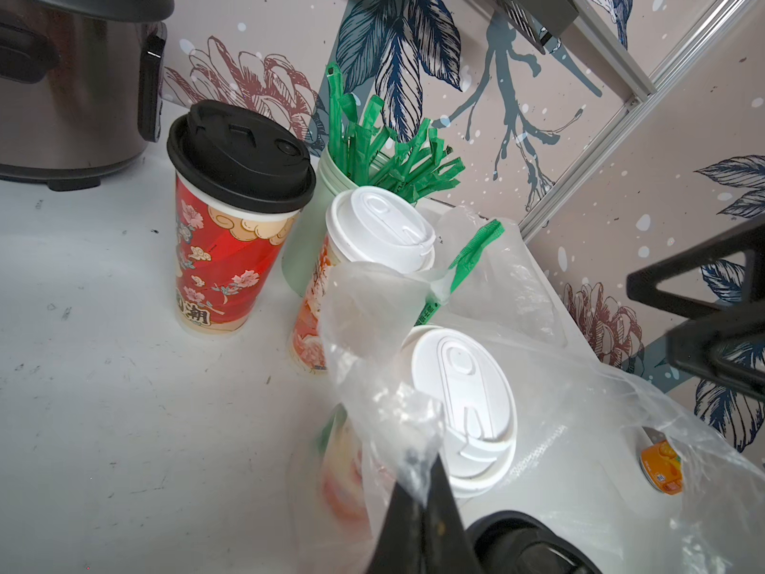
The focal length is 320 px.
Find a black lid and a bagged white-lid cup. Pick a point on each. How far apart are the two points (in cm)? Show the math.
Black lid: pixel (236, 154), depth ~ 19.2 cm
Bagged white-lid cup: pixel (377, 230), depth ~ 22.4 cm
Offset in the image plane ~ 8.8 cm
Depth offset = 22.4 - 19.2 = 3.2 cm
Distance = sqrt(offset in the image plane**2 + depth offset**2) = sqrt(8.8**2 + 3.2**2) = 9.4 cm
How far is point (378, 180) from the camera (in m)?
0.354
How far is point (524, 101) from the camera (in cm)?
70.0
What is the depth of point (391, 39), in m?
0.550
